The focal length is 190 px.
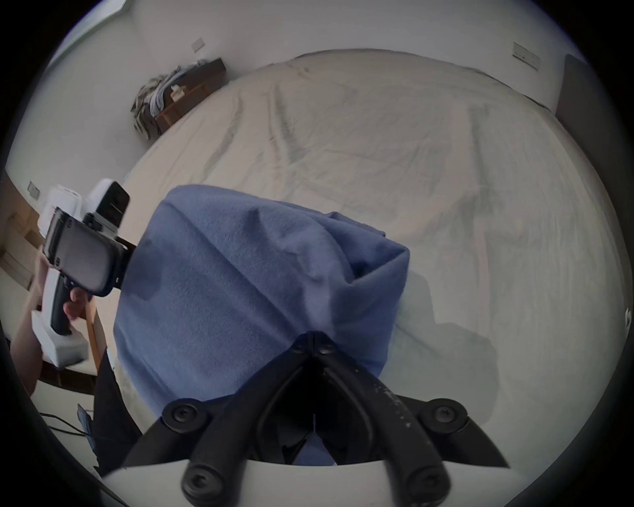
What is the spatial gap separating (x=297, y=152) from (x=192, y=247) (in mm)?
147

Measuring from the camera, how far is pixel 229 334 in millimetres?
111

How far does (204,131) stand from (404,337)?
0.544 meters

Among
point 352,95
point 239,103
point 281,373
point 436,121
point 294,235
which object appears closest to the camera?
point 281,373

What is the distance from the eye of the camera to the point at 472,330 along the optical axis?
0.285 ft

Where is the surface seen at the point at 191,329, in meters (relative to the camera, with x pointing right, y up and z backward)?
(-0.096, -0.058, -0.114)

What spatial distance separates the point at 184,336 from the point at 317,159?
0.663ft

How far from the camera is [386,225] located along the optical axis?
135mm

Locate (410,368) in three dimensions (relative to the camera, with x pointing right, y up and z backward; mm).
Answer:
(57, -70, -91)

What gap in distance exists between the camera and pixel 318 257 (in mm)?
102

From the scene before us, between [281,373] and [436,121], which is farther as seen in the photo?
[436,121]

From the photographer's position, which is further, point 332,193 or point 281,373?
point 332,193

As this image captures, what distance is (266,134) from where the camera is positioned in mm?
234

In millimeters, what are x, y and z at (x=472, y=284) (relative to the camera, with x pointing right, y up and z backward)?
(106, -21, -98)

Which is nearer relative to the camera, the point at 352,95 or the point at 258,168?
the point at 258,168

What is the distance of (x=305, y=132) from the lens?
0.211 meters

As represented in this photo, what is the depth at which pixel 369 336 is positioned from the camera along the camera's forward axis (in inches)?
3.80

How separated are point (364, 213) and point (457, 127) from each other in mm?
211

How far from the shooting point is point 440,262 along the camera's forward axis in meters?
0.110

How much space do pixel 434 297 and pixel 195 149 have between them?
46.3cm

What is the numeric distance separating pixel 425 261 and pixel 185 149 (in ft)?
1.705

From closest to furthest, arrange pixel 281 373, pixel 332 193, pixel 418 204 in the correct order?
pixel 281 373
pixel 418 204
pixel 332 193

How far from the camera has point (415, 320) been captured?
10.0 centimetres
